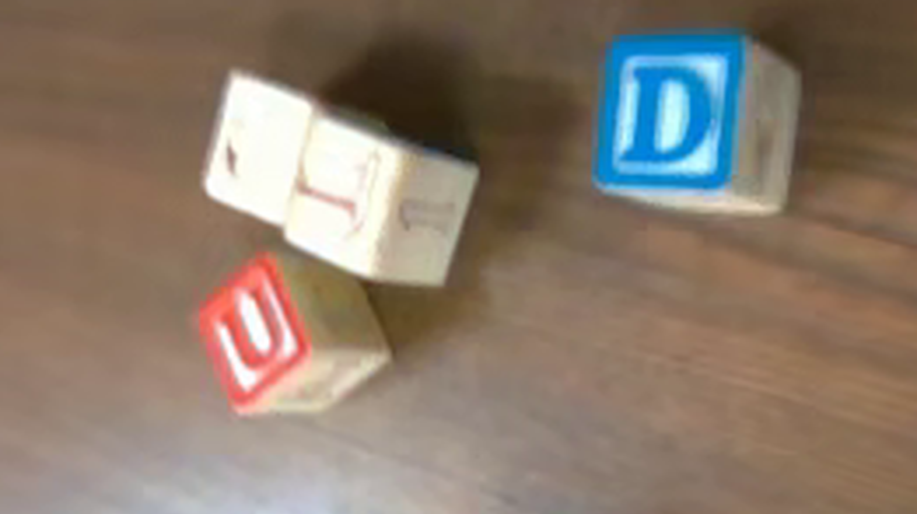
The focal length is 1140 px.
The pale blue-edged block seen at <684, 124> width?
I'd put it at 1.6 inches.
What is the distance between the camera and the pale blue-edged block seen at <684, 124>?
8.6 inches from the camera.
